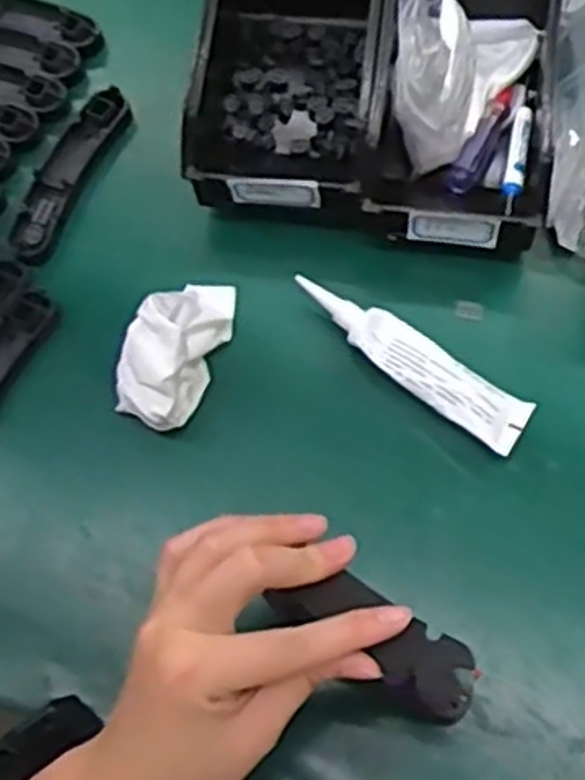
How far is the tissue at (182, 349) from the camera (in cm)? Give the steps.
Edges: (219, 285), (150, 429)
Physical size ~ 8.8 cm
Size in the image = sqrt((219 - 150)**2 + (429 - 285)**2) = 160 px
Focal length ~ 980 px
Depth = focal length * physical size / size in the image = 980 * 8.8 / 160 = 53.9 cm
